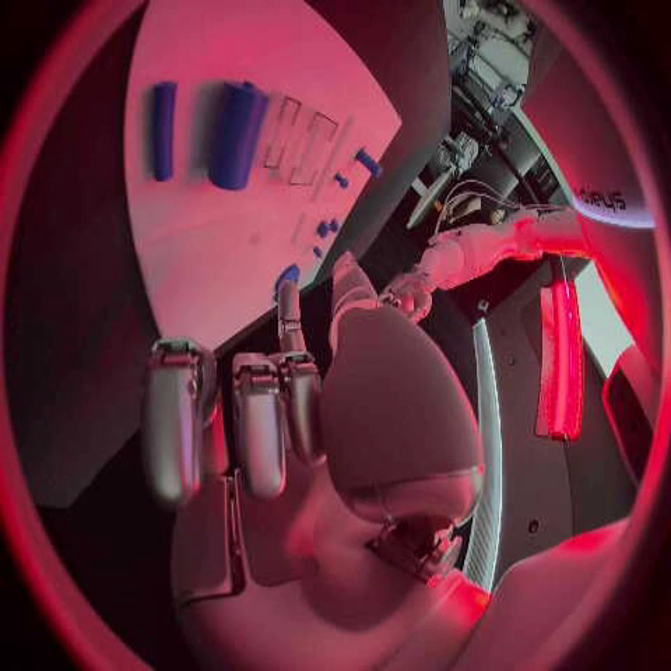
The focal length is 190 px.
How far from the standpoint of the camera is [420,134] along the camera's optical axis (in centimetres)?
33.8

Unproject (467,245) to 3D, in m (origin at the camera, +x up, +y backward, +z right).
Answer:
(0.171, -0.363, 0.326)

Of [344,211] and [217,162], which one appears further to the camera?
[344,211]

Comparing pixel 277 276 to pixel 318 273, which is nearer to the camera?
pixel 277 276

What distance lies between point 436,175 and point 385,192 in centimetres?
136.8

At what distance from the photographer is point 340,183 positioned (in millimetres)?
240

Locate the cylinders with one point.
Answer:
(235,133)

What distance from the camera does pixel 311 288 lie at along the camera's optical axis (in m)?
0.596

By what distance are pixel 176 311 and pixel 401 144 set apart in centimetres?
48.1

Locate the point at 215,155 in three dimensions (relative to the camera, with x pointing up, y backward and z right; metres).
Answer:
(0.097, -0.092, -0.078)

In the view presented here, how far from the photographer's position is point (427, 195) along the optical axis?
1.352m

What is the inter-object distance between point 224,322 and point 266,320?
179 mm

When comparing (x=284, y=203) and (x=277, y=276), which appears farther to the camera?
(x=277, y=276)

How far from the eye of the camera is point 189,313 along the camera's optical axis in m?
0.197

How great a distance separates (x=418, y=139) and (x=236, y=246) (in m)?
0.482

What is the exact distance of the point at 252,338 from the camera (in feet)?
1.425

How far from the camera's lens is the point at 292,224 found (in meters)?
0.260

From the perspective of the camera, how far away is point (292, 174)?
0.168m
